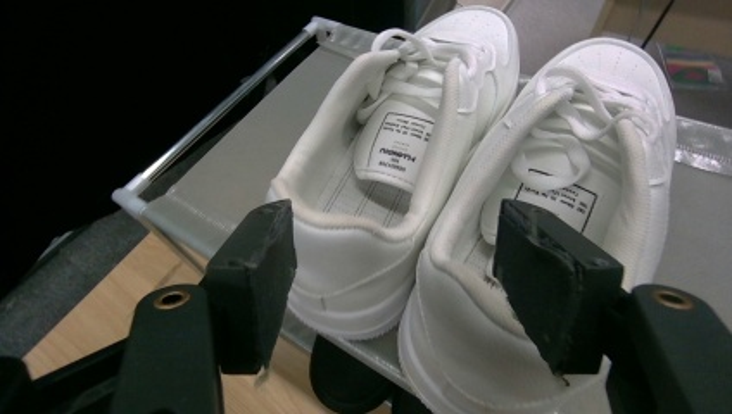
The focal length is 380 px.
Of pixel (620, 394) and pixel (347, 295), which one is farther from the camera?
pixel (347, 295)

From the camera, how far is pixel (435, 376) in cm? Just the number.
15.4

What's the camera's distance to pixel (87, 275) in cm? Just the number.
125.6

